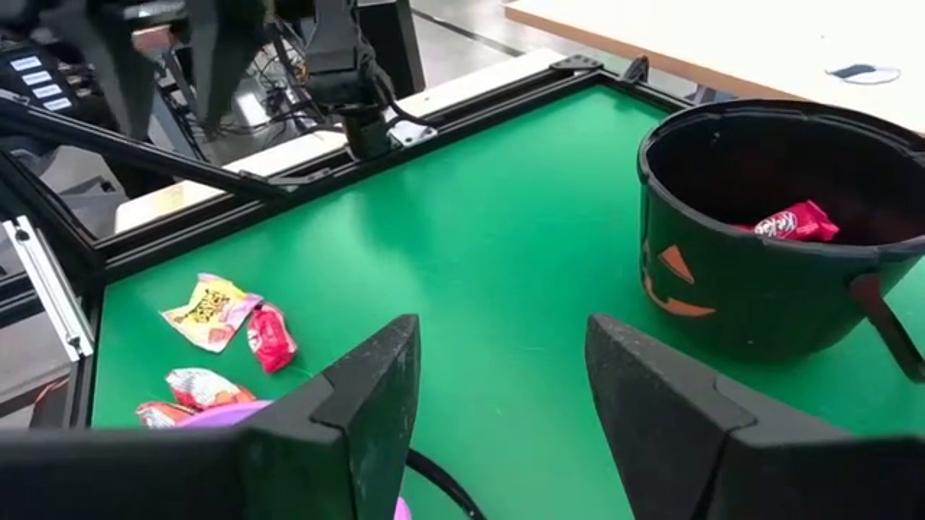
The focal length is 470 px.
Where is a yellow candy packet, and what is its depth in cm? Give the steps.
Position in the image: (207, 319)
Edges: (188, 337), (230, 282)
Apparent span = √((230 − 188)² + (337 − 282)²) = 69 px
Physical span ≈ 6.7 cm
Distance = focal length × physical span / apparent span = 470 × 6.7 / 69 = 45.6 cm
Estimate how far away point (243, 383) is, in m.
0.401
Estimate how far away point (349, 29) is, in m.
0.522
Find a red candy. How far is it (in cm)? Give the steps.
Position in the image: (270, 341)
Edges: (250, 346), (285, 330)
Apparent span = √((285 − 250)² + (346 − 330)²) = 38 px
Physical span ≈ 3.4 cm
Distance = focal length × physical span / apparent span = 470 × 3.4 / 38 = 42.1 cm
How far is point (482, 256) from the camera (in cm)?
47.5
